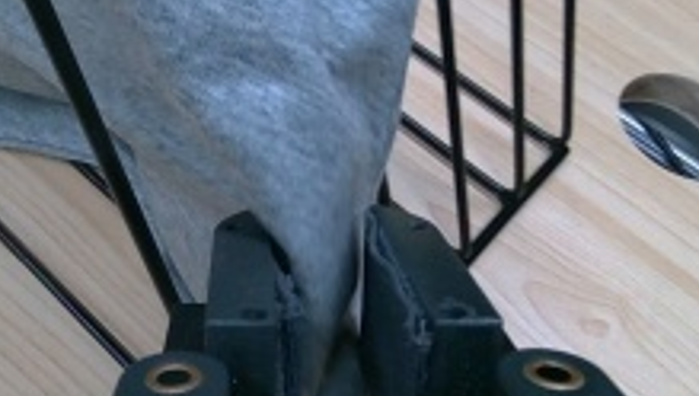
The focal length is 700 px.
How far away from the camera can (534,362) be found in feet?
0.242

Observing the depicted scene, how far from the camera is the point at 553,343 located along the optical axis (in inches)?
8.64

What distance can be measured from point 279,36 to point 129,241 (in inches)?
5.36

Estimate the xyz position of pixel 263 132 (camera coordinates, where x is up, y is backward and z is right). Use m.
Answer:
(0.008, -0.089, -0.011)

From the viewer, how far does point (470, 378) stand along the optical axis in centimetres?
7.7

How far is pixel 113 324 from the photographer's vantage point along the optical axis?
0.629ft

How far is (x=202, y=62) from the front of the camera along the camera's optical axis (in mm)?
86

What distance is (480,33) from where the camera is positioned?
0.285 metres

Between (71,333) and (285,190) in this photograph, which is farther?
(71,333)

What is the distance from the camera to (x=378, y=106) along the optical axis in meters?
0.107

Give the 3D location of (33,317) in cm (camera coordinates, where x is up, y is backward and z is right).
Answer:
(-3.4, -18.7, -9.0)

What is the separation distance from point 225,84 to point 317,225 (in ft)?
0.073

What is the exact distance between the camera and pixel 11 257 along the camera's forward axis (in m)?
0.195

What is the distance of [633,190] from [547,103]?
0.043 meters

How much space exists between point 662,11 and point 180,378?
0.300 metres

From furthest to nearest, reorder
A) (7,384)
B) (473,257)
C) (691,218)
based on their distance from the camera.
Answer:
(691,218) → (473,257) → (7,384)

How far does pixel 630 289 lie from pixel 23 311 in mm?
189

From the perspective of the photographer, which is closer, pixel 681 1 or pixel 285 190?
pixel 285 190

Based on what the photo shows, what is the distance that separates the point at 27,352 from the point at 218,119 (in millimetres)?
130

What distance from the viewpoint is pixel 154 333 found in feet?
0.633

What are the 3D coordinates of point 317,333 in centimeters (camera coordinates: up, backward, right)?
(-1.9, -9.5, -0.5)

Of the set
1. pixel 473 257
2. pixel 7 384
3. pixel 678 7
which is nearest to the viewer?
pixel 7 384

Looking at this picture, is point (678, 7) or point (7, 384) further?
point (678, 7)
